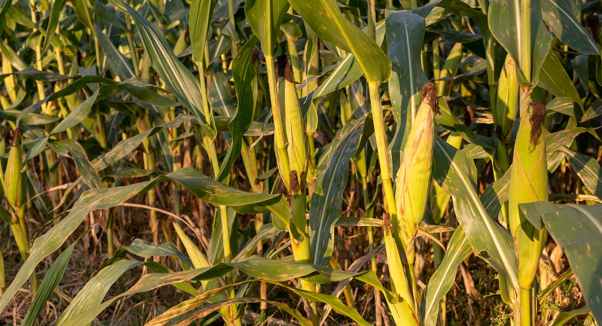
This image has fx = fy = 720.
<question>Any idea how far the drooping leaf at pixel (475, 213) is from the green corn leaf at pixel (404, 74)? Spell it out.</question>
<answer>ten inches</answer>
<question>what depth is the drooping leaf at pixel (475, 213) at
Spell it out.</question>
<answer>forty-four inches</answer>
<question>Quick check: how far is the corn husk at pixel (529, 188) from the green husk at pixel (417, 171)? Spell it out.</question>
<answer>six inches</answer>
